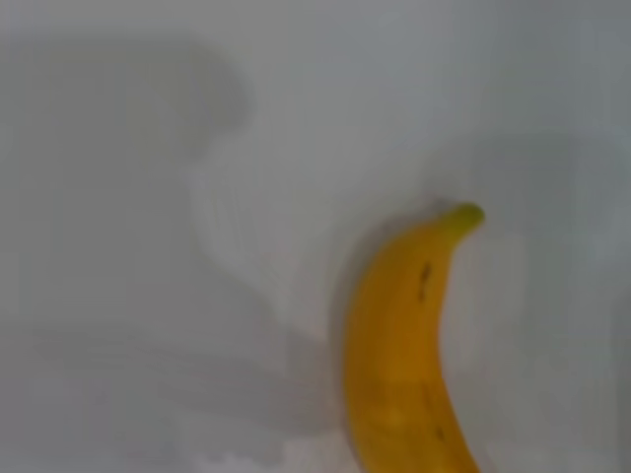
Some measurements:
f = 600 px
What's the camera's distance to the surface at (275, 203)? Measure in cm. 24.7 cm.
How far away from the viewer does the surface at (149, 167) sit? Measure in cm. 23.1 cm.
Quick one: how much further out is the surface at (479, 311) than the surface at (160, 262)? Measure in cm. 5.0 cm.
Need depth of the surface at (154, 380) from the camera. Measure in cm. 22.8 cm.
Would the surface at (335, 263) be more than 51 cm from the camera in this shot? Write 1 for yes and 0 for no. 0
